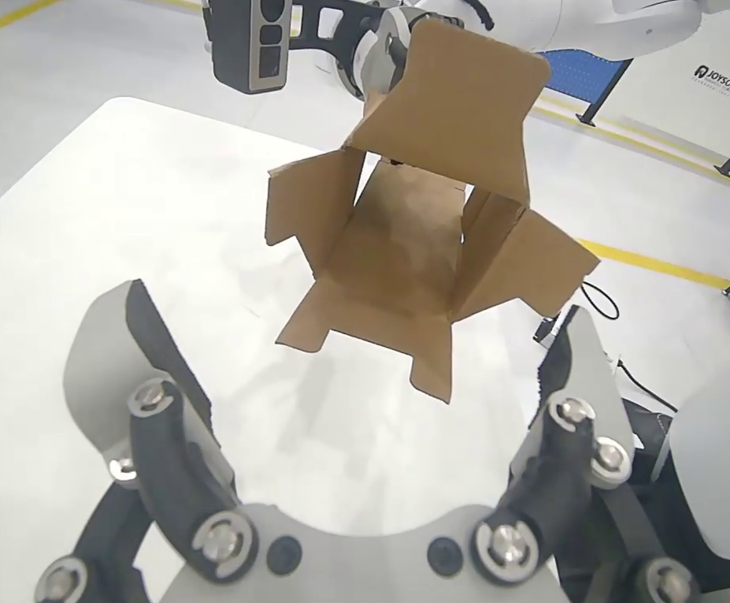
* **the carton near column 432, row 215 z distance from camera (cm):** 26
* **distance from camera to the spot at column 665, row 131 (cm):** 293
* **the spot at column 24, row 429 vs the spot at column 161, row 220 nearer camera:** spot at column 24, row 429
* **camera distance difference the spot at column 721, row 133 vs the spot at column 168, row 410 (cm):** 276
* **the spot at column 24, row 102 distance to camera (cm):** 141
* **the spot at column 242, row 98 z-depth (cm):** 184
